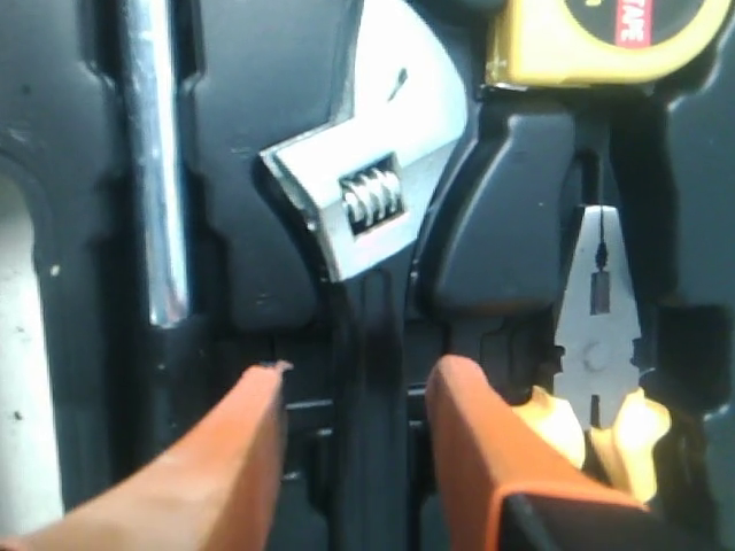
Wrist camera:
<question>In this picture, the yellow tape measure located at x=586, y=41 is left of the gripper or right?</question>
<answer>Confirmed: right.</answer>
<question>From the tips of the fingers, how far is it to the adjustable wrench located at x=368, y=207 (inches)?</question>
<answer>Looks like 1.7 in.</answer>
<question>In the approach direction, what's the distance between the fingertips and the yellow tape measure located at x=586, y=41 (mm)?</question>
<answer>Looks like 40 mm.</answer>
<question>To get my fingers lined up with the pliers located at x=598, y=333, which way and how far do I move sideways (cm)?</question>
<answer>From here, 6.4 cm to the right.</answer>
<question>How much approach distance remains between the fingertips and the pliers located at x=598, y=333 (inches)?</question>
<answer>The pliers located at x=598, y=333 is 1.4 in ahead.</answer>
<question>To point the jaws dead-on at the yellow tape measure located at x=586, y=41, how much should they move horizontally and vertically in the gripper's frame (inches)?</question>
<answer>You'd move 2.1 in to the right and 2.8 in up.</answer>
